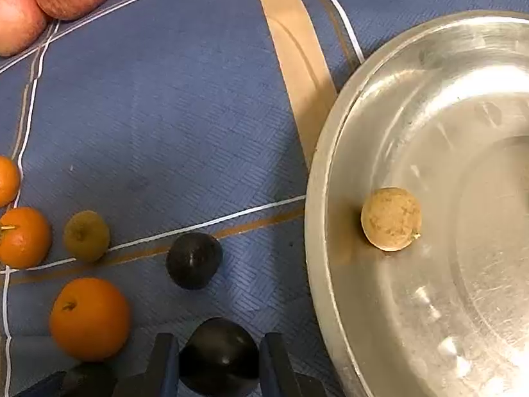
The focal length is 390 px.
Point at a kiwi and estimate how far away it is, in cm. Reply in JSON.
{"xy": [86, 236], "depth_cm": 19.6}
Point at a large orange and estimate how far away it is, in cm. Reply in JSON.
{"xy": [90, 318], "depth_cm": 16.5}
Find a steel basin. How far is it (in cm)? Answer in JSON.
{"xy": [351, 111], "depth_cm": 15.2}
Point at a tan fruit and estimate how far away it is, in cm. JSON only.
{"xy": [391, 219], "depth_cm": 14.0}
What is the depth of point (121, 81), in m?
0.250
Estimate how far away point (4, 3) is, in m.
0.288
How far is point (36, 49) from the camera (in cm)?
31.7
